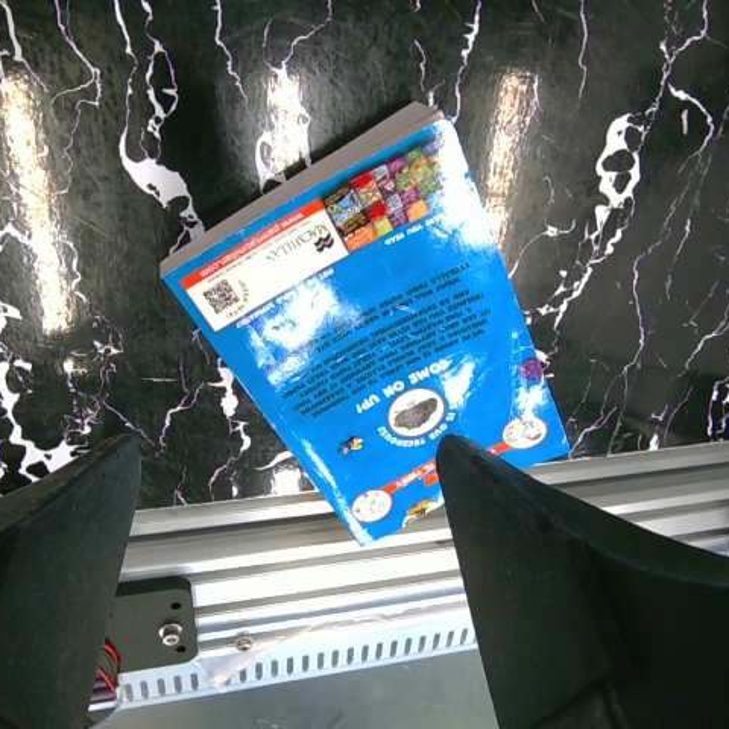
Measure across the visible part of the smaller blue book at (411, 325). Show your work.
Actual span ≈ 12.7 cm
Edges: (266, 416), (504, 269)
Span in pixels = √((504 − 266)² + (416 − 269)²) = 280 px
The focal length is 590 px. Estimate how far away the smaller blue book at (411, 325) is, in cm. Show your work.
Distance from the camera = focal length × actual span / span in pixels = 590 × 12.7 / 280 = 26.8 cm
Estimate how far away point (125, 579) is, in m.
0.345
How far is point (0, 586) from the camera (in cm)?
7.8
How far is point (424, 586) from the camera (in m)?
0.401
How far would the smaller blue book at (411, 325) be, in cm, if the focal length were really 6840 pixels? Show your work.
Distance from the camera = focal length × actual span / span in pixels = 6840 × 12.7 / 280 = 310.2 cm
